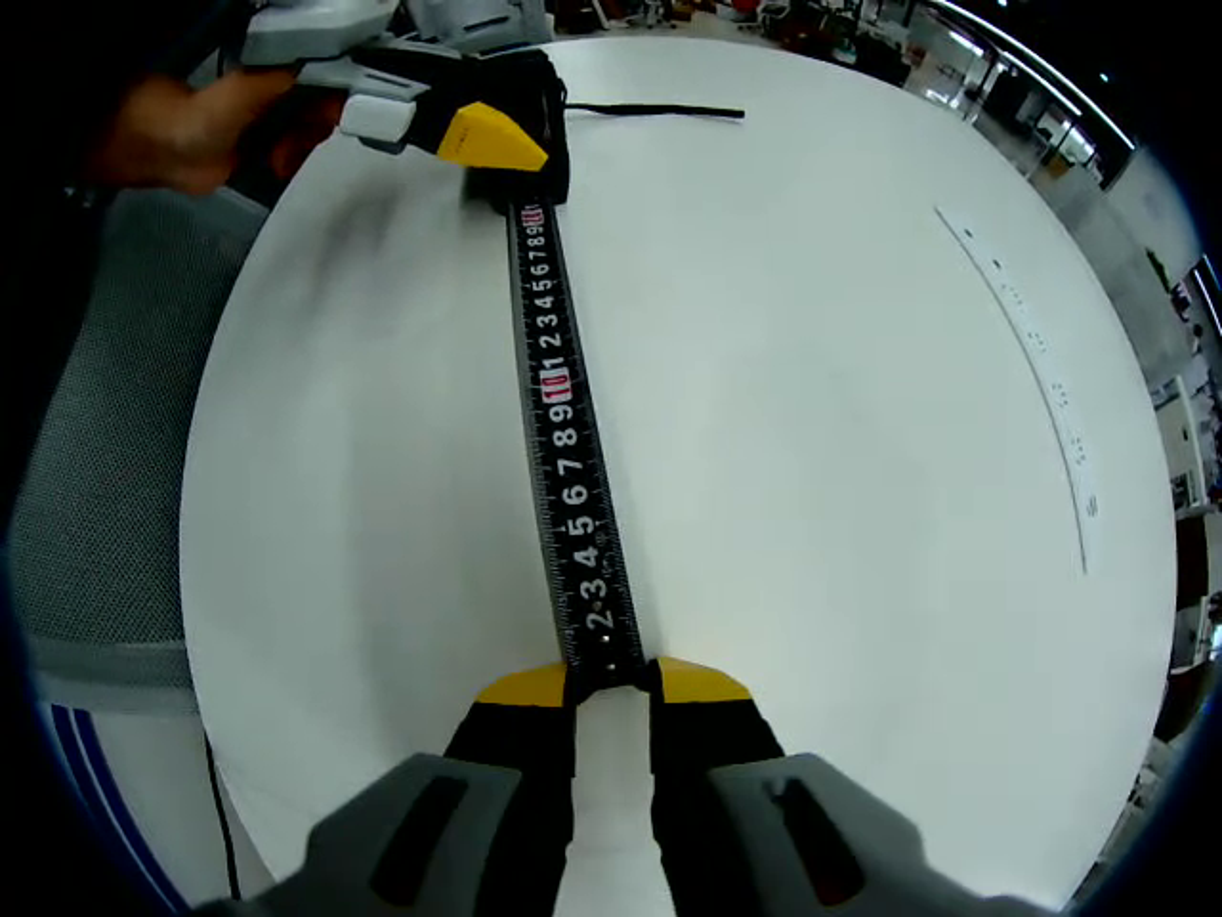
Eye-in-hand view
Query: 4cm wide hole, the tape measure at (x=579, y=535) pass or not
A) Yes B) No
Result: A
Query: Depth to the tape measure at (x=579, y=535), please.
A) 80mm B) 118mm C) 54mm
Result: B
